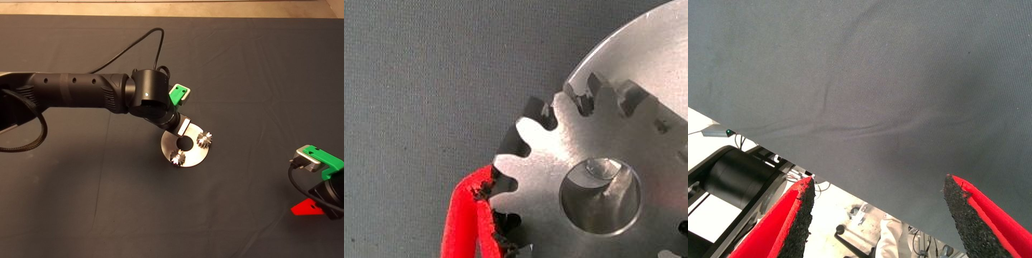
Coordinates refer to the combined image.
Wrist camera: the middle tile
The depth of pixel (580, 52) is 5 inches.
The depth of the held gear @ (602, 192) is 4 inches.
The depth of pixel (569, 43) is 5 inches.
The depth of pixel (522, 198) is 3 inches.
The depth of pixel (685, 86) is 5 inches.
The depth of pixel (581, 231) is 3 inches.
